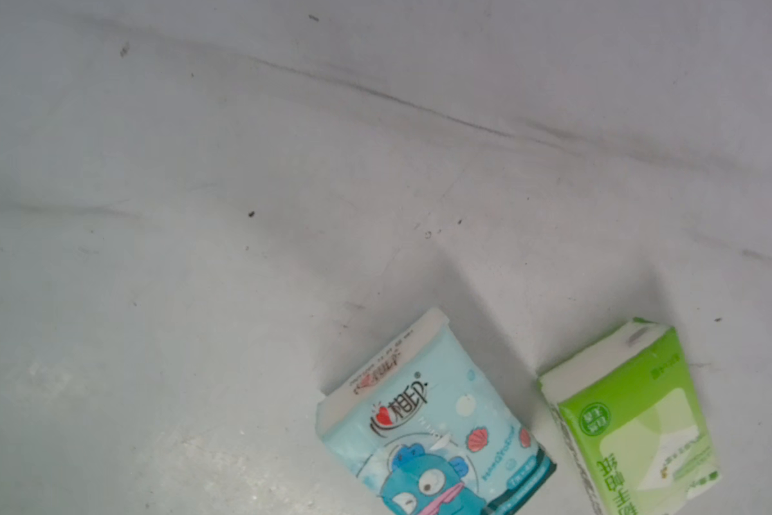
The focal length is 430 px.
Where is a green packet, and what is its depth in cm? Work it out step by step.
Pixel: (619, 394)
Edges: (575, 456), (698, 402)
Apparent span = √((698 - 575)² + (456 - 402)²) = 134 px
Actual span ≈ 5.1 cm
Depth = focal length × actual span / apparent span = 430 × 5.1 / 134 = 16.4 cm
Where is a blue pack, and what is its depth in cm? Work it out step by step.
Pixel: (417, 426)
Edges: (376, 494), (496, 392)
Apparent span = √((496 - 376)² + (494 - 392)²) = 157 px
Actual span ≈ 5.0 cm
Depth = focal length × actual span / apparent span = 430 × 5.0 / 157 = 13.7 cm
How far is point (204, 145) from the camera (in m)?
0.129
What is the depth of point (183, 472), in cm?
14.8
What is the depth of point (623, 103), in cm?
16.3
